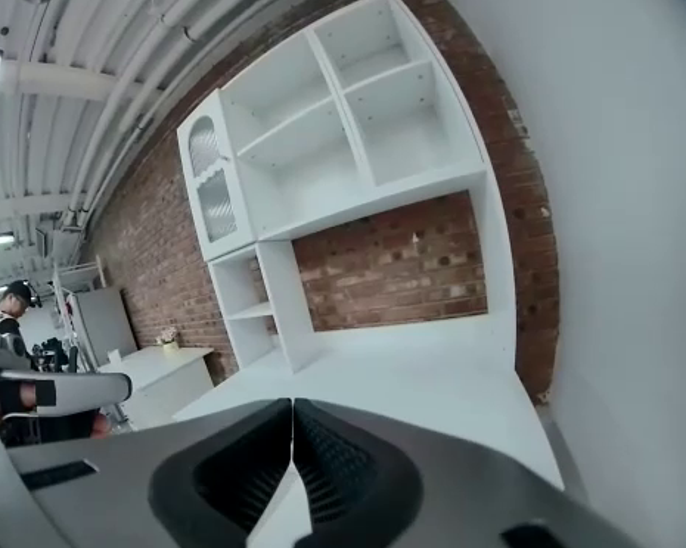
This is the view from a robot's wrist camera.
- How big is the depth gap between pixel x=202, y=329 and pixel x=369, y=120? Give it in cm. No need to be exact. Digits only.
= 63
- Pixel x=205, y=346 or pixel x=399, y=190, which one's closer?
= pixel x=399, y=190
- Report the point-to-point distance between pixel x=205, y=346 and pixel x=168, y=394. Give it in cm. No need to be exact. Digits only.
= 47
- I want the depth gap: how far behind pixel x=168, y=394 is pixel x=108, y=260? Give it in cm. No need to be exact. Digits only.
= 90
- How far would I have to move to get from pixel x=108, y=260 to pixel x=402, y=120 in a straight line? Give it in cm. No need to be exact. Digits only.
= 332
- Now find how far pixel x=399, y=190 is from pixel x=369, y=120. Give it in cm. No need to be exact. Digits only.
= 36
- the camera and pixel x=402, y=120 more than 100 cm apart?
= No.
